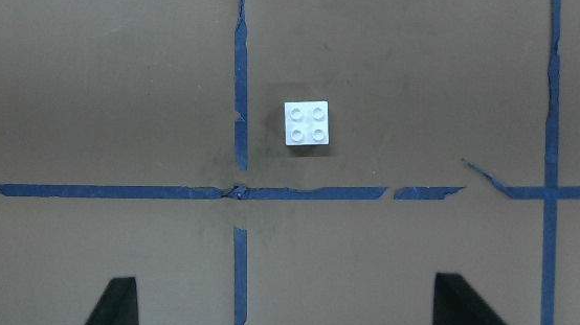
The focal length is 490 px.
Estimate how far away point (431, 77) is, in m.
0.37
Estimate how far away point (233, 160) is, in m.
0.38
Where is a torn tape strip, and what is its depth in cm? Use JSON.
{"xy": [410, 192], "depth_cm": 37.7}
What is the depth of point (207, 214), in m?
0.38
